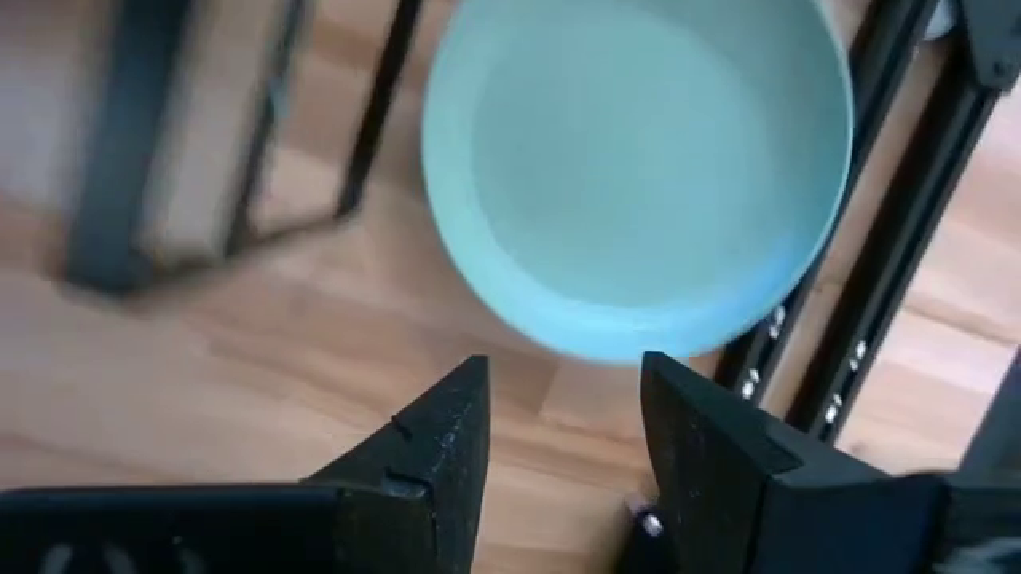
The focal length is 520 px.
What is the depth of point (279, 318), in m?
0.252
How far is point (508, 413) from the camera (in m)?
0.279
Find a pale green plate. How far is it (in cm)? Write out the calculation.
Location: (635, 134)
Edges: (426, 180), (843, 180)
Span in the image = 843 - 426 = 417 px
Physical span: about 19.7 cm
Distance = focal length * physical span / span in the image = 520 * 19.7 / 417 = 24.6 cm
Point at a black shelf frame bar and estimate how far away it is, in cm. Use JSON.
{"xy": [905, 26], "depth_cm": 25.3}
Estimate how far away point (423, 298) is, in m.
0.260
